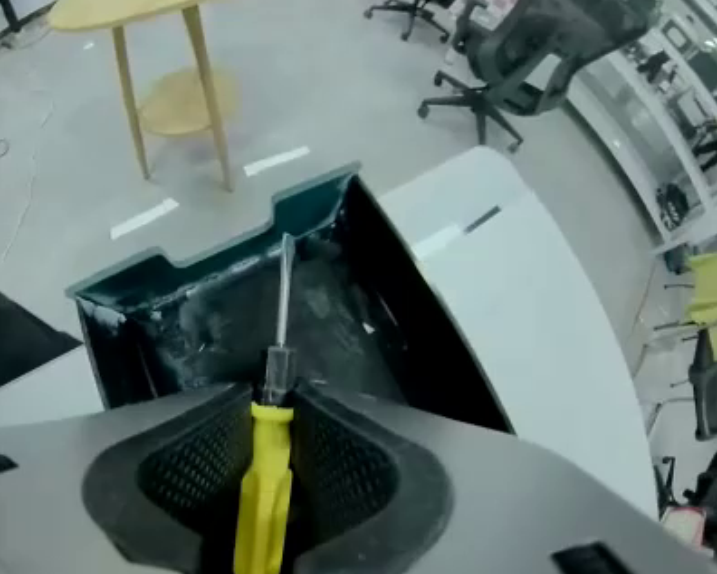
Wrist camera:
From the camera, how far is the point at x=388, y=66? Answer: 1.436 m
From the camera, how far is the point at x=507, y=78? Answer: 0.950 m
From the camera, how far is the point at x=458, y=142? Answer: 1.394 m
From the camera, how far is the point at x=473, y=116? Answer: 1.497 m
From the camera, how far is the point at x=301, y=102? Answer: 1.184 m
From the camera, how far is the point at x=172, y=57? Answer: 1.050 m
